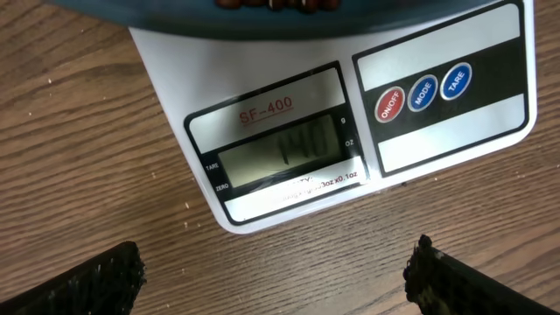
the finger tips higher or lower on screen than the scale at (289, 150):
lower
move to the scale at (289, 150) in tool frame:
right 0 cm, up 2 cm, forward 4 cm
